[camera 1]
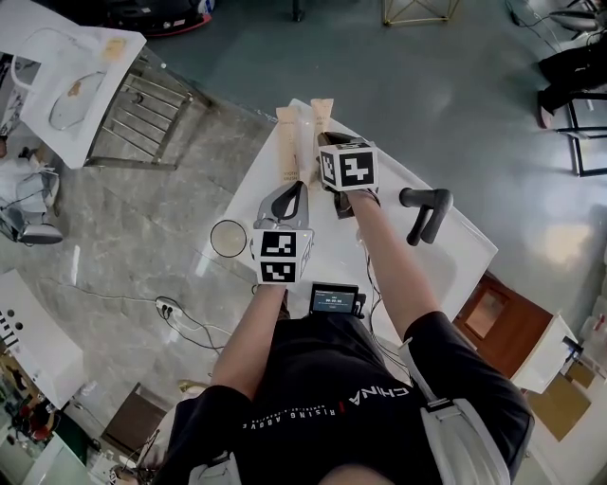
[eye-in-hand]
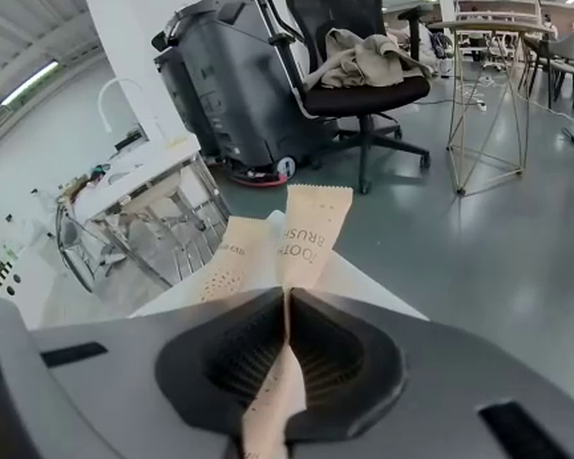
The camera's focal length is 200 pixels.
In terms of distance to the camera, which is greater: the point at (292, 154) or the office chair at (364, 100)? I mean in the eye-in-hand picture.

the point at (292, 154)

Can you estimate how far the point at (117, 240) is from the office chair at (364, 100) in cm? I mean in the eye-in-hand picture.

107.1 cm

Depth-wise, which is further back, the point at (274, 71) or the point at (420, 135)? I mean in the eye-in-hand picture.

the point at (420, 135)

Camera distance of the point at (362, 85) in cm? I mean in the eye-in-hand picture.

70.2 cm

